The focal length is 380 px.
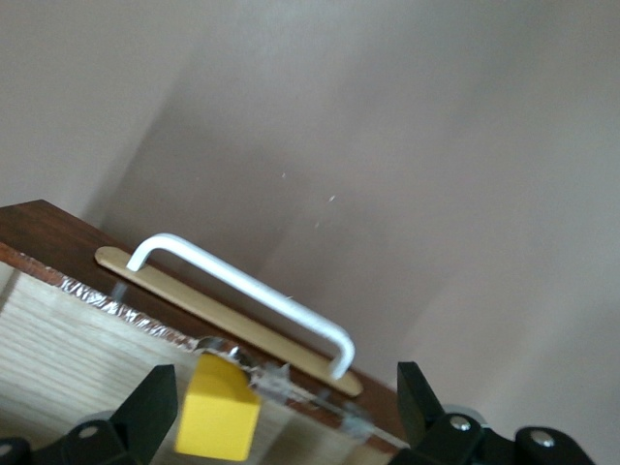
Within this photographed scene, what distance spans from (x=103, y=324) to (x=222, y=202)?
0.159 meters

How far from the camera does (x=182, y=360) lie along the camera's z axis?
28.4cm

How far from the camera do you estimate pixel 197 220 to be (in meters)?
0.385

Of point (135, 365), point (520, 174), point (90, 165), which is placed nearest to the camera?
point (135, 365)

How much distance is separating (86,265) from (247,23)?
25.5cm

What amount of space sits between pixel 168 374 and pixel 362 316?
0.314 meters

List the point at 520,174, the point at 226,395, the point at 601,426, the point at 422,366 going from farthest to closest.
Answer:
the point at 601,426 > the point at 422,366 > the point at 520,174 > the point at 226,395

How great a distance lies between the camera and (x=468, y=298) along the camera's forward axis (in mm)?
436

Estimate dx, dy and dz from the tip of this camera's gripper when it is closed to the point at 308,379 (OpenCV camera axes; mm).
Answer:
(8, 40, 94)

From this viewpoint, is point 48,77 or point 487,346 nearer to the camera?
point 48,77

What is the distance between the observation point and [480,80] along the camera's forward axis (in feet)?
1.216

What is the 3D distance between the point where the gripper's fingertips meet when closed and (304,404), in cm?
8.5

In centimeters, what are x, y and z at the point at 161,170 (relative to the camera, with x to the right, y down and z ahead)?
(-14.9, -6.3, 36.9)

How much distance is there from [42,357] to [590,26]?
0.565 metres

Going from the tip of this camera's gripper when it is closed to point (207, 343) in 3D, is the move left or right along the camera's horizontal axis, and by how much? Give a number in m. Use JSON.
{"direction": "left", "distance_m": 0.052}

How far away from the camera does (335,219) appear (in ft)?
1.304

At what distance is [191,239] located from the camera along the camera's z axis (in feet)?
1.279

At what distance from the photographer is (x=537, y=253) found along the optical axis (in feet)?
1.398

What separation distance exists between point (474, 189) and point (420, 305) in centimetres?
14.3

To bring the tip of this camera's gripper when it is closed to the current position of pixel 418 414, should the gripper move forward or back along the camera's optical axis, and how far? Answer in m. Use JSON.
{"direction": "back", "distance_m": 0.047}

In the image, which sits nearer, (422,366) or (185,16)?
(185,16)

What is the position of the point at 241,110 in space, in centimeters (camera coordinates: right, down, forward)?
(-6.8, -11.9, 36.0)

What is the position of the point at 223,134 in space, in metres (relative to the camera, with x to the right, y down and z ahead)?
(-0.087, -0.097, 0.365)

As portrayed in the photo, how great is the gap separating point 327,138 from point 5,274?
283 mm

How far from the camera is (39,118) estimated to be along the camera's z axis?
34.7 centimetres

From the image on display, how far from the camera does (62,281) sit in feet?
0.654

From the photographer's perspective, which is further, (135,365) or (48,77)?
(48,77)
